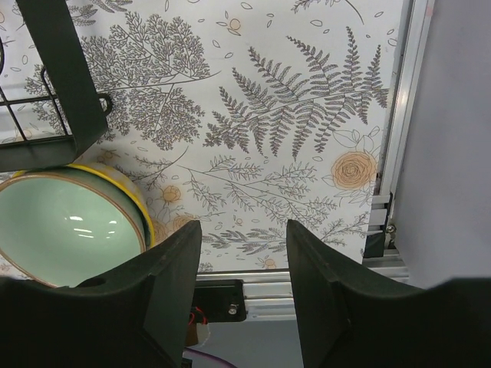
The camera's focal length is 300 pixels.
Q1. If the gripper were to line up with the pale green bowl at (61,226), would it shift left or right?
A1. left

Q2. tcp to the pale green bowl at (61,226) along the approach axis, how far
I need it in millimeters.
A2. 61 mm

